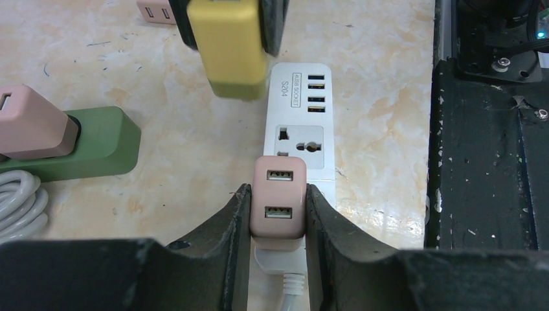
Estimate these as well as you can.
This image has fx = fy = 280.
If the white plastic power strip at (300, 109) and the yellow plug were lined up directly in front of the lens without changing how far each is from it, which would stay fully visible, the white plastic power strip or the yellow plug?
the yellow plug

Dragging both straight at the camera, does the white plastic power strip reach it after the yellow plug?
yes

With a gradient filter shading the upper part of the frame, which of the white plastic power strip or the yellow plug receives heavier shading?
the yellow plug

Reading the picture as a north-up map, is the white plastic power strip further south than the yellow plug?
yes

